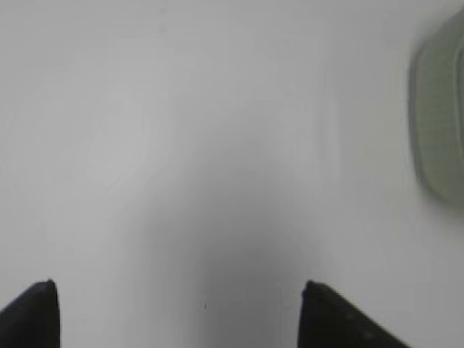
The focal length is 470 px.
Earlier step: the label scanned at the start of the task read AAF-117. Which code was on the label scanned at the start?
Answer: The label scanned at the start read AAF-117.
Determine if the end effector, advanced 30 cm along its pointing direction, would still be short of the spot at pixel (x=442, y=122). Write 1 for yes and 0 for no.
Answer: 0
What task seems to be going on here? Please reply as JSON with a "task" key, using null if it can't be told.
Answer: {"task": null}
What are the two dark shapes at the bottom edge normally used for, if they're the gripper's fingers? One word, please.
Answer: Grasping
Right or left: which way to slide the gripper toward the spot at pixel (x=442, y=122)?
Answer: right
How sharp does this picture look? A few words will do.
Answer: Quite blurry and soft
